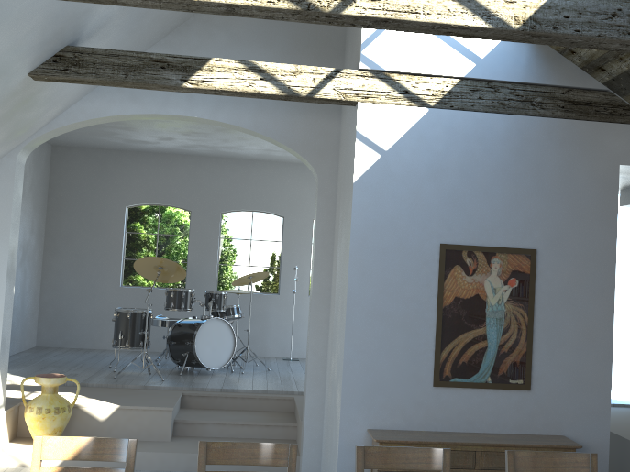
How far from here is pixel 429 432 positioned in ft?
19.3

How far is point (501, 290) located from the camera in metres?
5.99

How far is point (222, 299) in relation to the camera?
10.3 metres

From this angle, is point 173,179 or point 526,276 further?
point 173,179

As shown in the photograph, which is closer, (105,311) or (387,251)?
(387,251)

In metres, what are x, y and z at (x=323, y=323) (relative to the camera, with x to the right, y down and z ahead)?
(0.07, 0.76, 7.16)

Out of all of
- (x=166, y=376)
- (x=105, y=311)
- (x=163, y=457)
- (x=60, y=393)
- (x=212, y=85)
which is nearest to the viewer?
(x=212, y=85)

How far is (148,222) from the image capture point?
12.3 metres

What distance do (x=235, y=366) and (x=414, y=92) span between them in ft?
19.3

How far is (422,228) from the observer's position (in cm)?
596

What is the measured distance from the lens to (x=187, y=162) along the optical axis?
12266mm

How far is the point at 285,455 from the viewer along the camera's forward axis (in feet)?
12.7

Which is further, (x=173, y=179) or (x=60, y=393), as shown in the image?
(x=173, y=179)

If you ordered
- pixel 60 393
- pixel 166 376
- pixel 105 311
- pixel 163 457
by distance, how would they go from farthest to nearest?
pixel 105 311, pixel 166 376, pixel 60 393, pixel 163 457

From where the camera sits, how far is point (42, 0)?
4.99 meters

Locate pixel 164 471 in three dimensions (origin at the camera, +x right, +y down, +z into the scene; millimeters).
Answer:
(-1315, 2067, 7245)

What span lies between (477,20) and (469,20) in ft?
0.12

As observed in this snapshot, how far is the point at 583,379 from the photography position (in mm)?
6008

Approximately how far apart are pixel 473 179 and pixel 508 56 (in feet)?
3.21

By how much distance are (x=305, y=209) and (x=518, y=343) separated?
6705 mm

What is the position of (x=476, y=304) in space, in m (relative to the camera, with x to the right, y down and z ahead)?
(1.19, 0.51, 5.97)

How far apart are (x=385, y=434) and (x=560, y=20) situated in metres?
3.07

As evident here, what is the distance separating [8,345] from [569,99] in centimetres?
511
